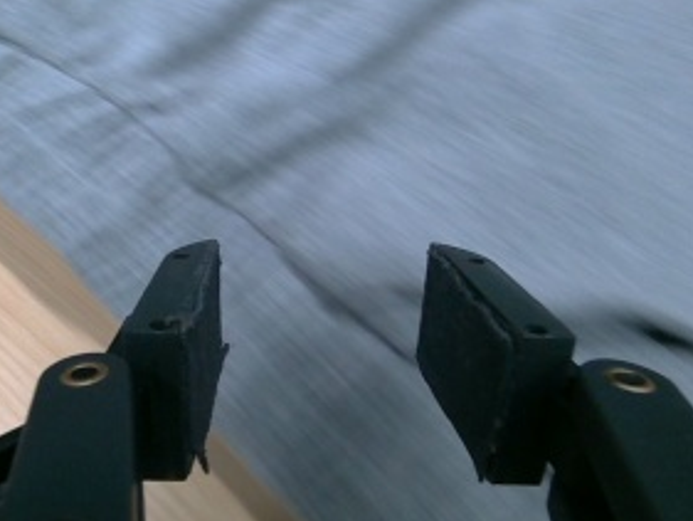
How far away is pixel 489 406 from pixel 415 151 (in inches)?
4.35

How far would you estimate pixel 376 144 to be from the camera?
0.565ft

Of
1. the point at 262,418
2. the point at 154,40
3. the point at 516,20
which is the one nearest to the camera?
the point at 262,418

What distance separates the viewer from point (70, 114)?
16.6 centimetres

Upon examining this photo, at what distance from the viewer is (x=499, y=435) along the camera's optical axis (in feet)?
0.244

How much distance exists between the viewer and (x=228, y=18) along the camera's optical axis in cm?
19.5

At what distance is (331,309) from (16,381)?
8.2cm

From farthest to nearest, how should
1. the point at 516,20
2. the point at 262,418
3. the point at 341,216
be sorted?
the point at 516,20, the point at 341,216, the point at 262,418

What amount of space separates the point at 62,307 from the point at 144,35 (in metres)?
0.108

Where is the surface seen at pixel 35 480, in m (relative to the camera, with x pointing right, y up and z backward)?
(-0.029, -0.021, -0.047)

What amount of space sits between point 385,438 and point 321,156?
0.281ft

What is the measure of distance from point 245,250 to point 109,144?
0.193 ft

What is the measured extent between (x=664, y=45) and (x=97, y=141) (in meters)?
0.201

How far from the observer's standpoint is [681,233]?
0.167m

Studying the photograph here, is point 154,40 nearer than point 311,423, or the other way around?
point 311,423

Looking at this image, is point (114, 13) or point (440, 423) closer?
point (440, 423)

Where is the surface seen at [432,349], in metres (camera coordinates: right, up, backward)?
(0.014, -0.015, -0.093)

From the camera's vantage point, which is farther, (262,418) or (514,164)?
(514,164)

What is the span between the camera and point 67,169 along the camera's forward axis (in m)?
0.155

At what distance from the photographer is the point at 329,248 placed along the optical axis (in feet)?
0.496

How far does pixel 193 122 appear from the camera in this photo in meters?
0.169

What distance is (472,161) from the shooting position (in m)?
0.173

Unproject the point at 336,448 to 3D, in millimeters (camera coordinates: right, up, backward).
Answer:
(-3, -44, -125)
